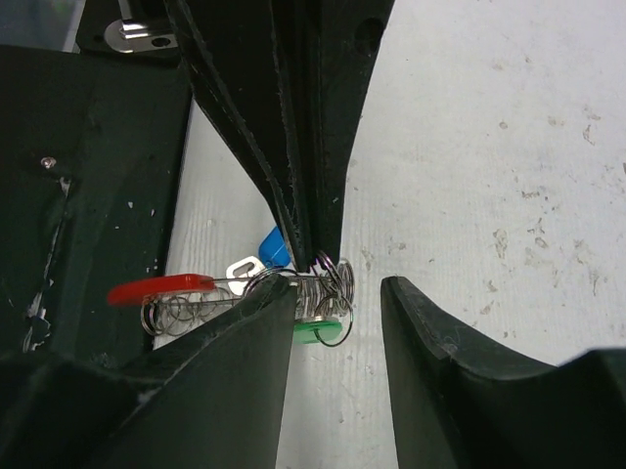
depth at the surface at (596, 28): 37.8 cm
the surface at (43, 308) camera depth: 25.6 cm
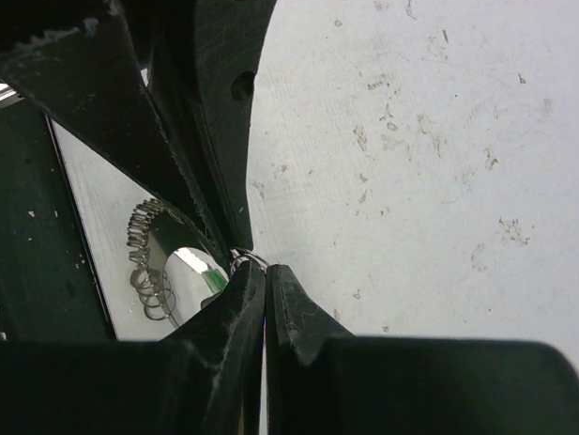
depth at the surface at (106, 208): 27.7 cm
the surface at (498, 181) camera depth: 38.6 cm
